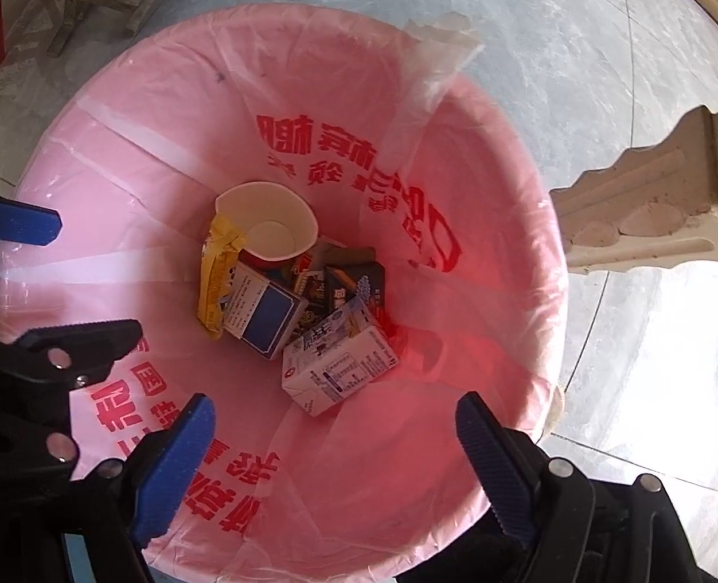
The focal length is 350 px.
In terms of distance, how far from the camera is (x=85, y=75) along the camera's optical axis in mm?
388

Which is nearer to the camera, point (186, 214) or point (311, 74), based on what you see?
point (311, 74)

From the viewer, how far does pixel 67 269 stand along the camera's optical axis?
15.3 cm

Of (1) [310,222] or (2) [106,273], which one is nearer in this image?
(2) [106,273]

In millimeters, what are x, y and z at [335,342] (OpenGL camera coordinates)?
(-18, -38, -261)

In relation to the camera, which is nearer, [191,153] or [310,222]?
[191,153]

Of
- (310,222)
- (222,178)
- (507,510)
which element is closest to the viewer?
(507,510)

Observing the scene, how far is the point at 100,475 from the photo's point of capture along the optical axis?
0.191 ft

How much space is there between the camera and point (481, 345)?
0.142 meters

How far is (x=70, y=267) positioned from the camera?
155mm

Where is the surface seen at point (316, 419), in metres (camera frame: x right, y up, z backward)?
(-0.033, -0.100, -0.262)

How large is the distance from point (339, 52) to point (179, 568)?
0.762 feet

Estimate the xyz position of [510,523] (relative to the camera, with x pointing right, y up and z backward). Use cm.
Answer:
(3.7, -5.4, -6.4)

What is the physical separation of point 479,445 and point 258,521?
0.410 feet

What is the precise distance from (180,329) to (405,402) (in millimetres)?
189

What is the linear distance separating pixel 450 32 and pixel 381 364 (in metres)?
0.221

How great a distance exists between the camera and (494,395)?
0.122 metres

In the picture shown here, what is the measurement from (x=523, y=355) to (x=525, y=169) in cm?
6.2

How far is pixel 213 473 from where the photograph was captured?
0.599 ft

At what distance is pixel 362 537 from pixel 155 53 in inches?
9.03

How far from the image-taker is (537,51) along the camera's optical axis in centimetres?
37.8

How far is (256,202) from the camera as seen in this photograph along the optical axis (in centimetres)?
26.3

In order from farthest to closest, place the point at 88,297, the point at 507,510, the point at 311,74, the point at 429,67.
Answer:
1. the point at 88,297
2. the point at 311,74
3. the point at 429,67
4. the point at 507,510
